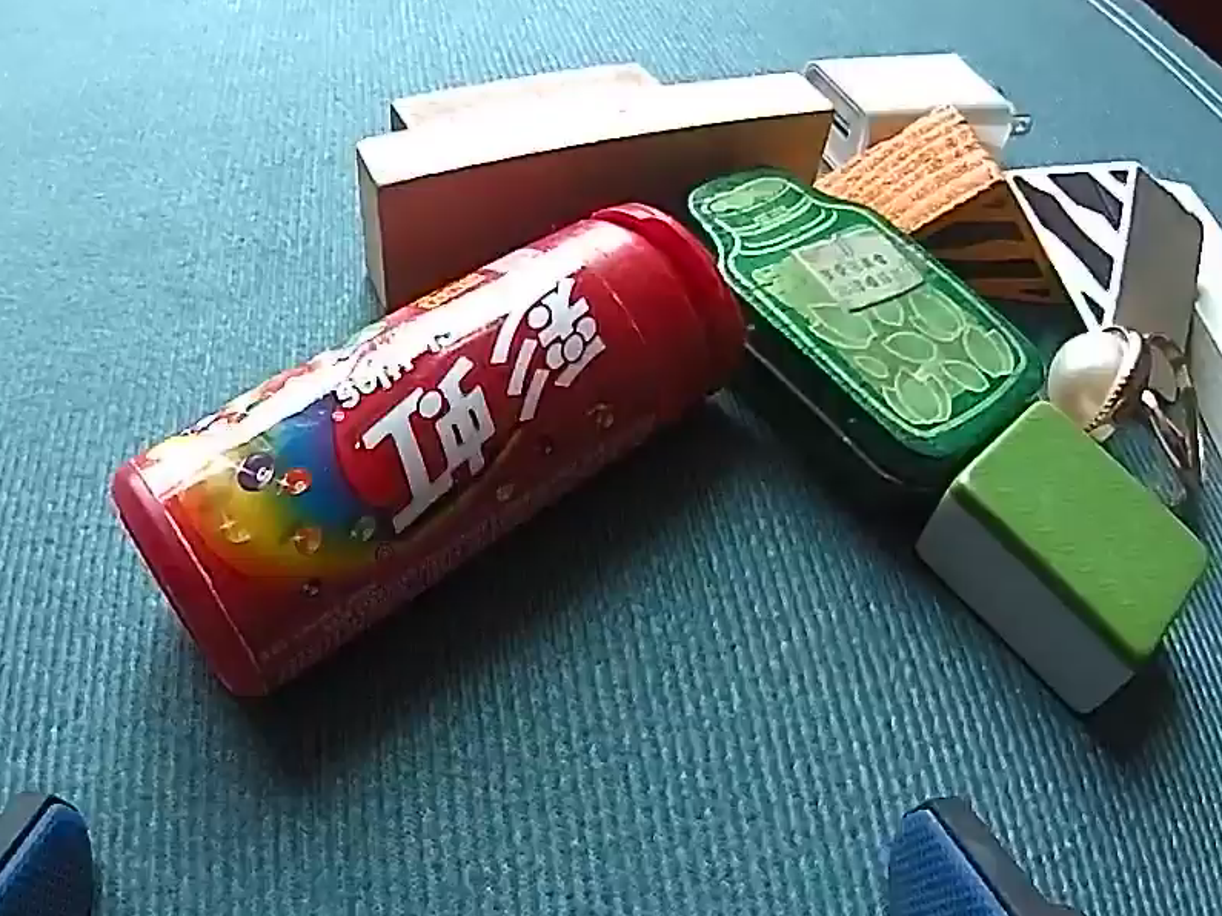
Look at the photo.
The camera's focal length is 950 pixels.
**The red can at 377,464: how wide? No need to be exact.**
3 cm.

